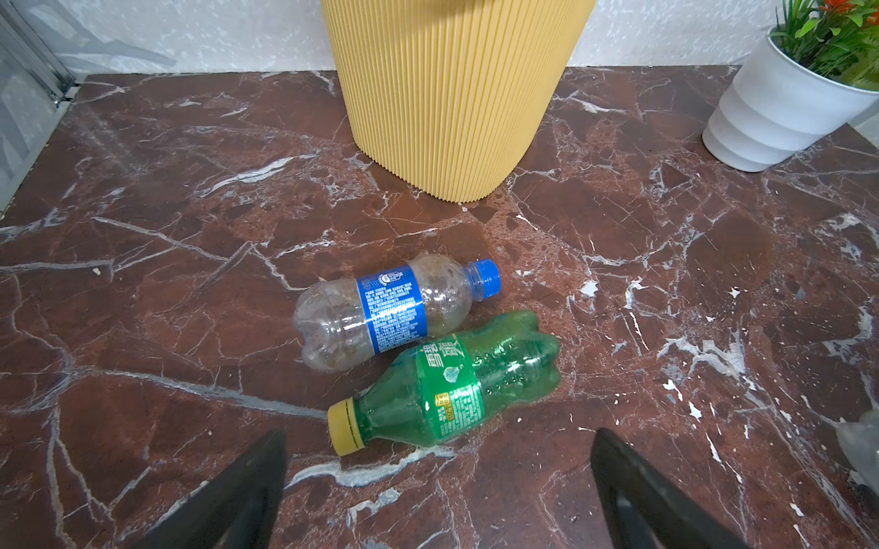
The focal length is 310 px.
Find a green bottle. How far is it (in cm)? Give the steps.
Location: (453, 380)
Endpoints: (329, 430), (559, 346)
Apparent size = sqrt((559 - 329)^2 + (430 - 346)^2) = 245 px
True size: about 15.6 cm
Distance from the camera = focal length * true size / apparent size = 310 * 15.6 / 245 = 19.7 cm
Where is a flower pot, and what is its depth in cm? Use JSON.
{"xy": [783, 105], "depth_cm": 33.8}
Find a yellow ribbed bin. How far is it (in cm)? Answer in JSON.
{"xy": [450, 69], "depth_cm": 22.4}
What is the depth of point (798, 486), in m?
0.237
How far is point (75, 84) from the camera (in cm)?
40.9
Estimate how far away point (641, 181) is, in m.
0.386
